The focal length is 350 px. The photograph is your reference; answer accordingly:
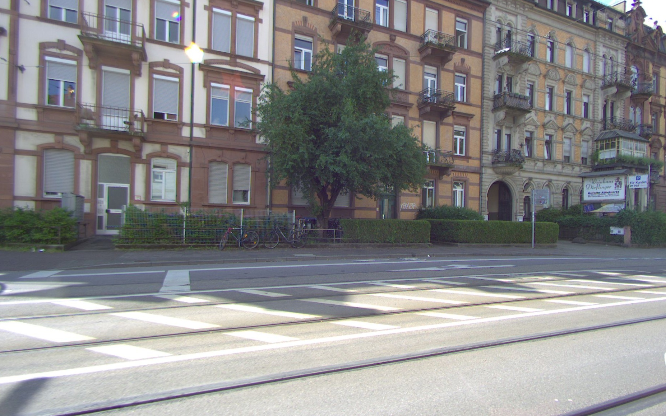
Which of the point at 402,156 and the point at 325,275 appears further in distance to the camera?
the point at 402,156

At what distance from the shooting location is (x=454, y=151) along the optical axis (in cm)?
2429

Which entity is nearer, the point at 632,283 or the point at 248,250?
the point at 632,283

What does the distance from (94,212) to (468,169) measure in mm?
21960

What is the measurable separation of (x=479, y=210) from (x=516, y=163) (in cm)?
407

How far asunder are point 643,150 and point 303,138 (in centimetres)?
3556

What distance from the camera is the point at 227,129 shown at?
1806 centimetres

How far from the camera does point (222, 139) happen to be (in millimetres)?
17934

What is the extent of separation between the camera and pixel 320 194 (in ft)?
53.8

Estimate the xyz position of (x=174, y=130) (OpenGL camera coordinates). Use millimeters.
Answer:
(-7625, 3561, -17229)

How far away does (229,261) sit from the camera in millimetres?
10336

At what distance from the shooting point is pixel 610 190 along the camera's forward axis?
22.5 metres

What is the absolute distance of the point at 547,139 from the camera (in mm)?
27983

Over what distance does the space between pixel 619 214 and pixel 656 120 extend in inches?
790

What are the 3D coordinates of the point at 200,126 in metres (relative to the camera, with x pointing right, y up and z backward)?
(-6.51, 3.85, -17.58)

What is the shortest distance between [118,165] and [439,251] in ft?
48.8

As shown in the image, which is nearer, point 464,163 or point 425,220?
point 425,220

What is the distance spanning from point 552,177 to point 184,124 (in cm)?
2685

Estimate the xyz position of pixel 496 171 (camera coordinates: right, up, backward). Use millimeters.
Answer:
(11765, 2494, -25207)

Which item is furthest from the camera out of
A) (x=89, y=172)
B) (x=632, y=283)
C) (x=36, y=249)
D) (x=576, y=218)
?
(x=576, y=218)

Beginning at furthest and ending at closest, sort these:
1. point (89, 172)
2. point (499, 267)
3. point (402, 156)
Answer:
point (89, 172) > point (402, 156) > point (499, 267)

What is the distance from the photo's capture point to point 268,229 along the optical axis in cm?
1399

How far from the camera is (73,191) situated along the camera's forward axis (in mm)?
14113
